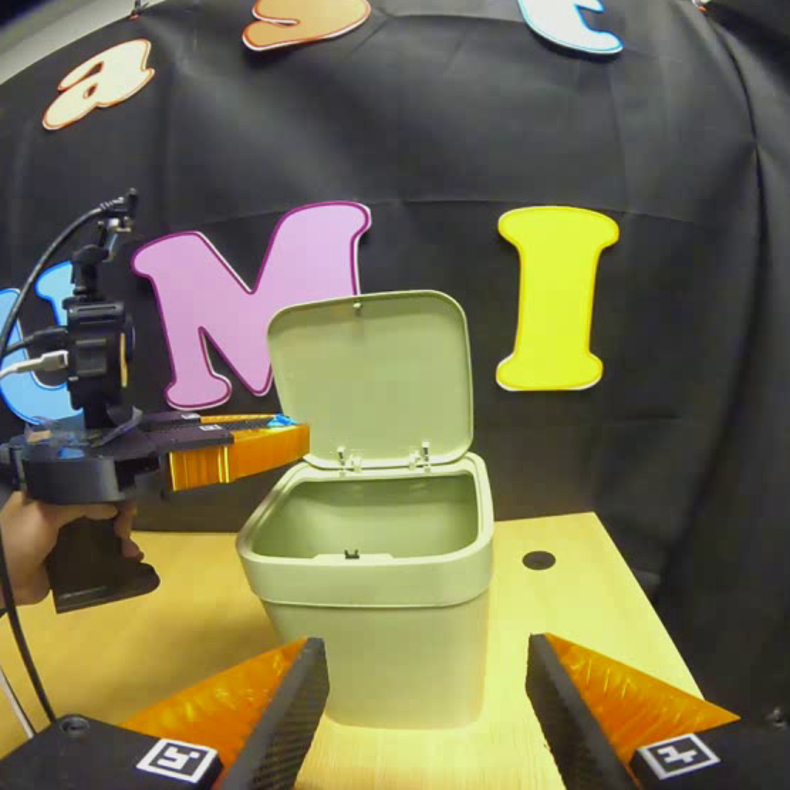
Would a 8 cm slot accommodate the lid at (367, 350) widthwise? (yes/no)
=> No
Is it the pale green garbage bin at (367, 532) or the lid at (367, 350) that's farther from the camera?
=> The pale green garbage bin is further away.
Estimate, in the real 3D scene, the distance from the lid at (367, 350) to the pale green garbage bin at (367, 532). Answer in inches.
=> Roughly 9.5 in in a straight line.
